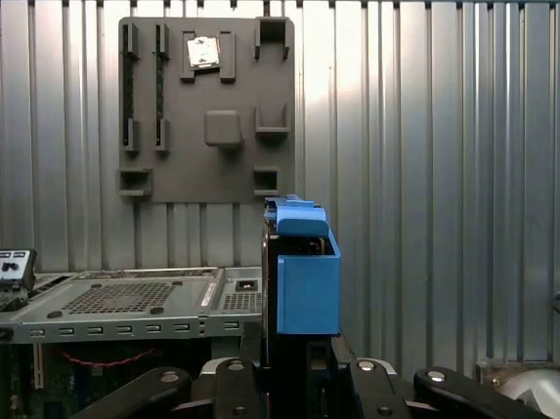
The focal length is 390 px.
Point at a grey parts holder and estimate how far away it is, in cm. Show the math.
Position in the image: (206, 84)
Edge pixels: (205, 19), (205, 201)
Size in pixels = 201 - 19 = 182 px
Physical size ~ 21.5 cm
Distance from the camera = focal length * physical size / size in pixels = 390 * 21.5 / 182 = 46.1 cm
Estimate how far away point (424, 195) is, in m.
0.478
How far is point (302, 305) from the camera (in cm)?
11.7
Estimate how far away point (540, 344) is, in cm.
48.9
